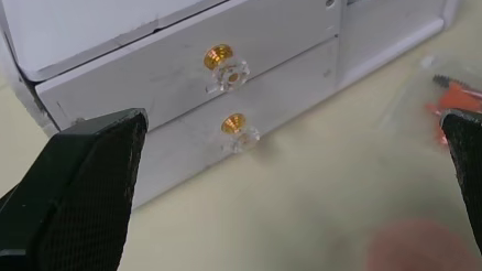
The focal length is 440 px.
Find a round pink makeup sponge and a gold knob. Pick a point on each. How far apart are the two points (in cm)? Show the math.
Round pink makeup sponge: at (423, 269), depth ≈ 20.7 cm
Gold knob: at (219, 52), depth ≈ 20.9 cm
Difference across the image ≈ 14.4 cm
Depth difference = 20.9 - 20.7 = 0.2 cm
Total distance = sqrt(difference across the image^2 + depth difference^2) = sqrt(14.4^2 + 0.2^2) = 14.4 cm
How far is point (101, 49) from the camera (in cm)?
18.0
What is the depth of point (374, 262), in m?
0.214
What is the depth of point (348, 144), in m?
0.278
